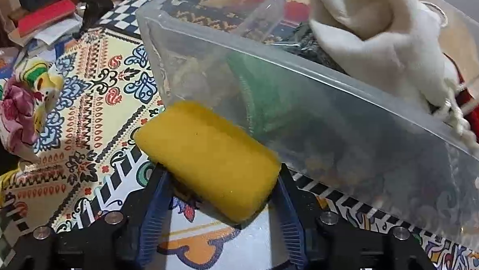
Work out which of the bedspread near [96, 83] and the cream cloth pouch near [360, 14] is closer to the camera. -> cream cloth pouch
How much jaw opening does the yellow sponge near [205, 157] require, in mm? Roughly is fine. Just the number. -> 35
Which of the yellow sponge near [205, 157] and the scrunchie near [18, 103] is at the greater distance from the camera? -> yellow sponge
